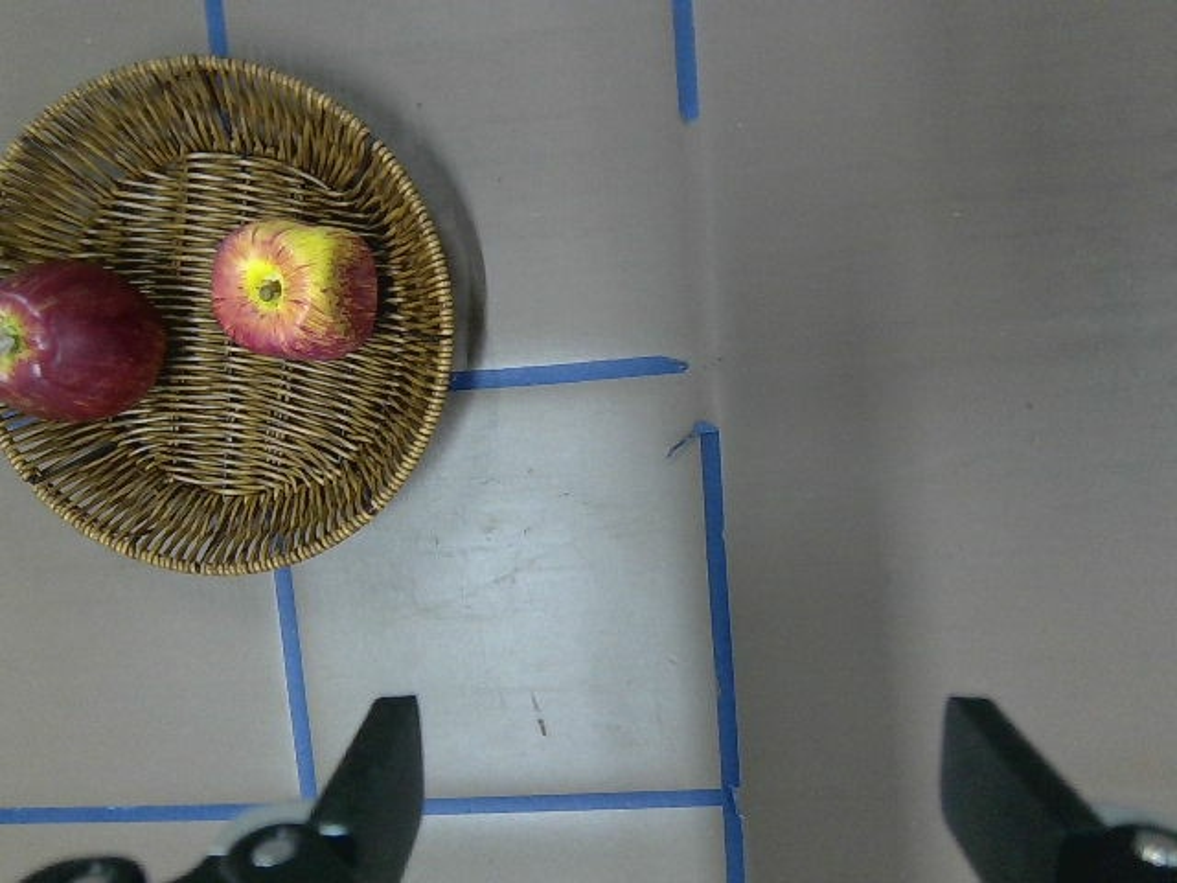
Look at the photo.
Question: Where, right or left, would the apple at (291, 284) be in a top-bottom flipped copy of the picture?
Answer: Left

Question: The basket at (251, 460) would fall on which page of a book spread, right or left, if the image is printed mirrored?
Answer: Right

